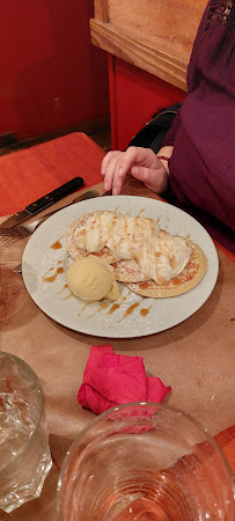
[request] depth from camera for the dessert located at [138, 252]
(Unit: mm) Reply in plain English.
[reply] The estimated depth of the dessert located at [138, 252] from the camera is 859 mm.
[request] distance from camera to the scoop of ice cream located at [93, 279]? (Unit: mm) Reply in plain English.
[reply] The scoop of ice cream located at [93, 279] sits 800 mm from the camera.
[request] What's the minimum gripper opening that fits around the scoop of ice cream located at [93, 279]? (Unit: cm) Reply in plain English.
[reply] The estimated width of the scoop of ice cream located at [93, 279] is 6 cm.
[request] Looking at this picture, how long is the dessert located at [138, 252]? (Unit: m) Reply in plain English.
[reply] The longest side of the dessert located at [138, 252] is approximately 0.20 m.
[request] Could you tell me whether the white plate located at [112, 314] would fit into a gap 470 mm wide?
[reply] yes
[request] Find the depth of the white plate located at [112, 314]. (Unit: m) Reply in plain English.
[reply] The camera is separated from the white plate located at [112, 314] by 0.80 m.
